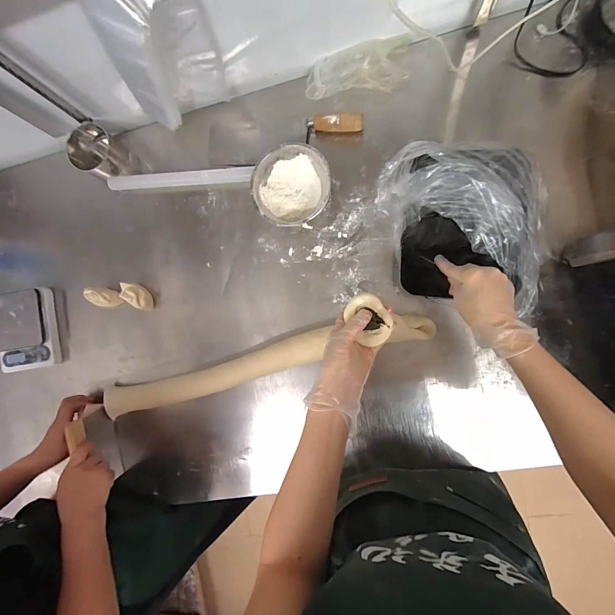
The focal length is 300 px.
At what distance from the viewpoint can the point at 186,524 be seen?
0.65 m

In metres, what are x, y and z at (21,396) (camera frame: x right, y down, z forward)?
(-0.649, 0.203, 0.691)

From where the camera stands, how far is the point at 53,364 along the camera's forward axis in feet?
2.19

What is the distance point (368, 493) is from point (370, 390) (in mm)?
173

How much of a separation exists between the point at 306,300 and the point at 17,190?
0.72 metres

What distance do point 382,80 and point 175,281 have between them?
0.56m

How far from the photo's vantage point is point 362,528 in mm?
421

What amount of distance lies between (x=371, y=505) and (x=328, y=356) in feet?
0.77

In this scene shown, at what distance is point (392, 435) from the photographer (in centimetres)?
57.3

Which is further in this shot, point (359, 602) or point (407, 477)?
point (407, 477)

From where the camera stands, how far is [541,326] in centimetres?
53.7

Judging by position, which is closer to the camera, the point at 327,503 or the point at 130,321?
the point at 327,503

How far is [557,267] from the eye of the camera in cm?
54.6

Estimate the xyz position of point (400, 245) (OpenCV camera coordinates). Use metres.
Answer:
(0.161, -0.107, 0.528)

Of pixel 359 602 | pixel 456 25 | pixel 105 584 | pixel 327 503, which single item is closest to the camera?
pixel 359 602

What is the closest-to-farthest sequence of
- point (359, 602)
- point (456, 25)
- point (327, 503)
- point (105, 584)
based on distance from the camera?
point (359, 602) → point (327, 503) → point (105, 584) → point (456, 25)

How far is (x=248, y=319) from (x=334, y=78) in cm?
49.5

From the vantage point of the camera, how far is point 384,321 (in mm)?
442

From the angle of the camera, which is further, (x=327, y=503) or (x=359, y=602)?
(x=327, y=503)

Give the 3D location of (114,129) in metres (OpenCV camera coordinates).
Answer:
(-0.401, -0.372, 0.635)

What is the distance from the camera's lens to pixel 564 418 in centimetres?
33.5

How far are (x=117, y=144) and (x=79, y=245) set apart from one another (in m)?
0.24

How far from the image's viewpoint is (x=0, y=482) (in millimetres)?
531
